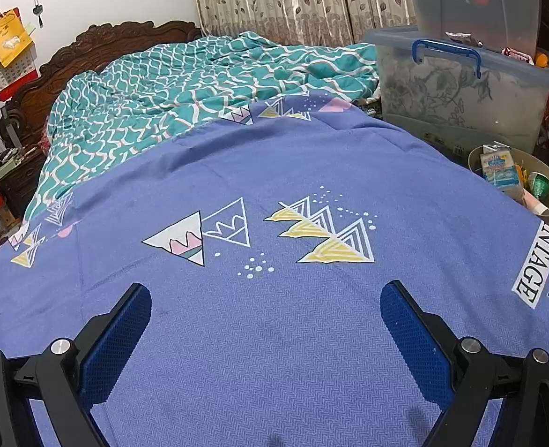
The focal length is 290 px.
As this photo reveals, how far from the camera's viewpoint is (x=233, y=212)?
0.37m

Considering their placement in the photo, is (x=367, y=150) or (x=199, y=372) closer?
(x=199, y=372)

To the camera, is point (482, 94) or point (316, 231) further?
point (482, 94)

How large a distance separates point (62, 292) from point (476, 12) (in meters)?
0.85

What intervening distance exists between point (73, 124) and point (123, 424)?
1.63 metres

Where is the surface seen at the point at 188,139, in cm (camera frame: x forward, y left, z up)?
(54.8, 17.3, 16.8)

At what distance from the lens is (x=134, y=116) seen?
3.271ft

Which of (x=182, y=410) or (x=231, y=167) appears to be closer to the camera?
(x=182, y=410)

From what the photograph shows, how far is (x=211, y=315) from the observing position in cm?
25.5

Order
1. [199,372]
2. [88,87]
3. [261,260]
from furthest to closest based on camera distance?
[88,87] > [261,260] > [199,372]

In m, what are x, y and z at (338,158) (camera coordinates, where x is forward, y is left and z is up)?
(0.426, -0.098, 0.098)

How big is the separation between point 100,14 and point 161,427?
239.7cm

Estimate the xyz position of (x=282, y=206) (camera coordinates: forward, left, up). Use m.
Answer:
(0.362, -0.010, 0.021)

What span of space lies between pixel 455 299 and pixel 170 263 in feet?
0.98

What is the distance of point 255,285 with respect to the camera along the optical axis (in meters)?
0.28

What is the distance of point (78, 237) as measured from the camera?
0.39 m

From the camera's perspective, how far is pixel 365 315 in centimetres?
22.9

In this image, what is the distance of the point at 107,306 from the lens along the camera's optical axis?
27.3cm

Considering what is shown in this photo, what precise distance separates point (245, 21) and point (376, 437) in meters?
2.06

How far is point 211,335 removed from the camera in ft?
0.78

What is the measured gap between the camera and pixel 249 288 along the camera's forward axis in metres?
0.27

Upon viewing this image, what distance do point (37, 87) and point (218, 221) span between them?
2071 millimetres

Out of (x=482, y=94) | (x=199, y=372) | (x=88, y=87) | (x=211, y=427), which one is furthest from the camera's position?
(x=88, y=87)
